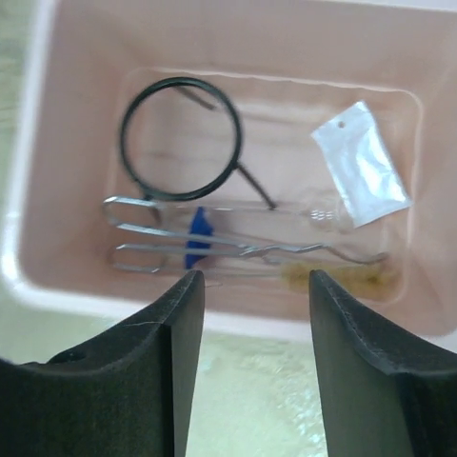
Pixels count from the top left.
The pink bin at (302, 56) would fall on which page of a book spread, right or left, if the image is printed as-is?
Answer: right
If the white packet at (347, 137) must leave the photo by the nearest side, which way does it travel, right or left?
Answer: right
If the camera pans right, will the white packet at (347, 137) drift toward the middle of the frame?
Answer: yes
